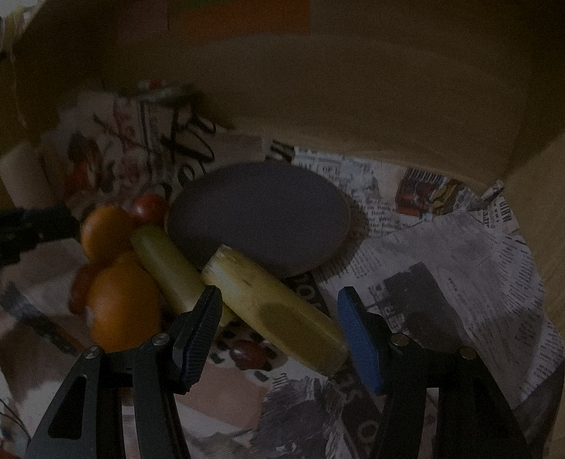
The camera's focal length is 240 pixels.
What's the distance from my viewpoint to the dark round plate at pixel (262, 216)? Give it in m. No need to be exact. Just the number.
0.27
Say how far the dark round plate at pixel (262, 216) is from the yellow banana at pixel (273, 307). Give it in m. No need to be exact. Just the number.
0.14
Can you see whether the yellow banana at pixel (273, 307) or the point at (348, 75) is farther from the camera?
point at (348, 75)
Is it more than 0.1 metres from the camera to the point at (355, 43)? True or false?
True
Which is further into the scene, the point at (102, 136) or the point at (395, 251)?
point at (102, 136)
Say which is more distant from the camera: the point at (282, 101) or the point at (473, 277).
point at (282, 101)
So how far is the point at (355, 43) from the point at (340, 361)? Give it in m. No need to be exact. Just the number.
0.33
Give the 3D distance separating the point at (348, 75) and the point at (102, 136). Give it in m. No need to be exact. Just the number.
0.38
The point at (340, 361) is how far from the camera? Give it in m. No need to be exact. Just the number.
0.13
